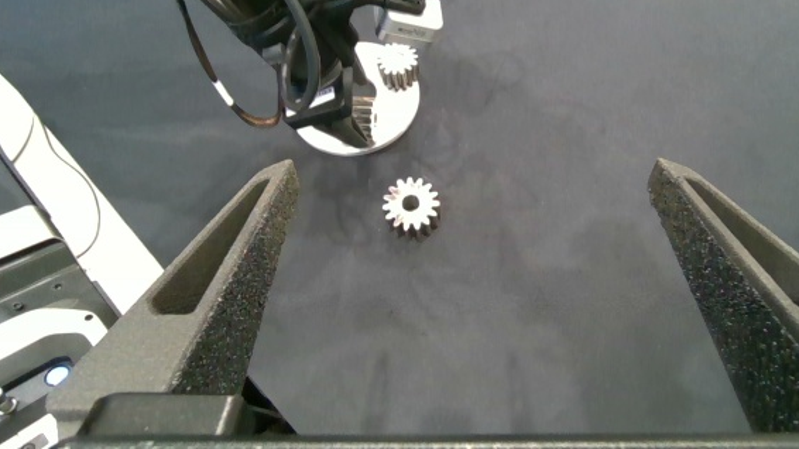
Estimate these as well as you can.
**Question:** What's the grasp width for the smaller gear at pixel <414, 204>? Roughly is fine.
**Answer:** 5 centimetres

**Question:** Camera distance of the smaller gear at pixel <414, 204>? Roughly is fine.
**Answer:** 43 centimetres

